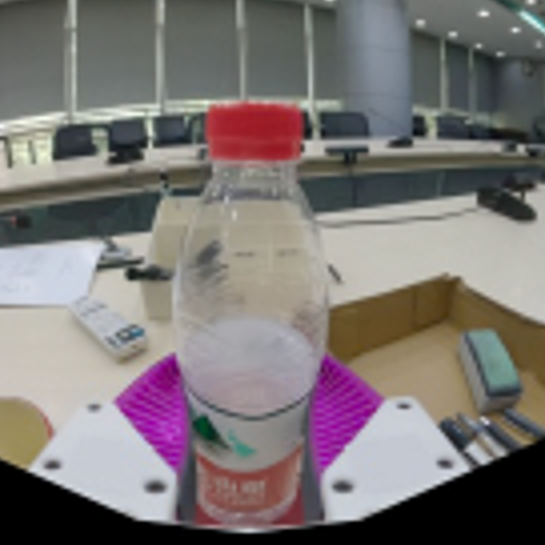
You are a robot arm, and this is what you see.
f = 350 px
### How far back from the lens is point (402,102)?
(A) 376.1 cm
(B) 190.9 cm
A

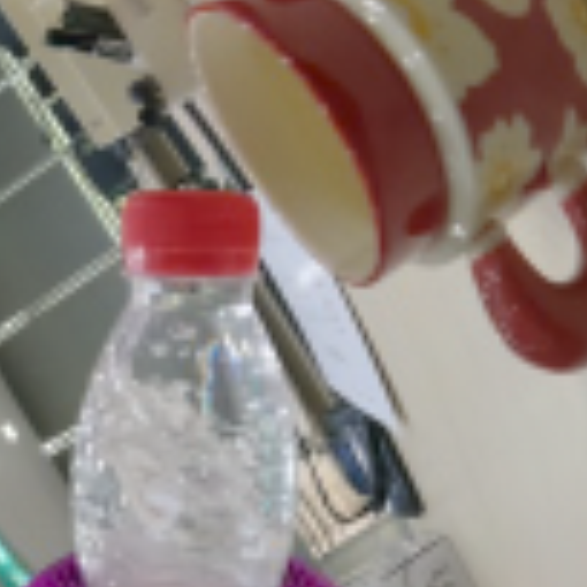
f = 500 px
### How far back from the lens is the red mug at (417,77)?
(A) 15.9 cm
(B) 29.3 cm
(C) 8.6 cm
C

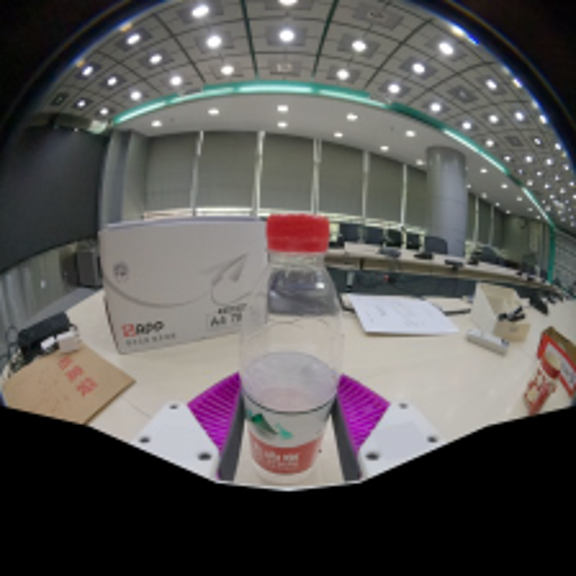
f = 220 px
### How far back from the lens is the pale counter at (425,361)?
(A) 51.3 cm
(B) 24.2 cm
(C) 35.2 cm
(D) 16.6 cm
C

